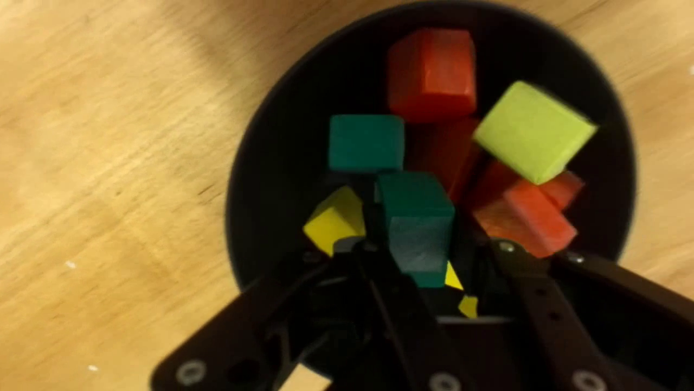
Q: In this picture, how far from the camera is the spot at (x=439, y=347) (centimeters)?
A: Approximately 7.6 centimeters.
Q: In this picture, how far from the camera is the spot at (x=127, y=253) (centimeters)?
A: Approximately 23.2 centimeters.
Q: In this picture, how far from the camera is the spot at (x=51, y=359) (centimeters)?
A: Approximately 25.2 centimeters.
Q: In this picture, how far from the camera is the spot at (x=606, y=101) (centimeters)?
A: Approximately 15.7 centimeters.
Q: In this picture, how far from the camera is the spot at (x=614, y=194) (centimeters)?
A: Approximately 17.4 centimeters.
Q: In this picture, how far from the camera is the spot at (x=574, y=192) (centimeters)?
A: Approximately 18.1 centimeters.
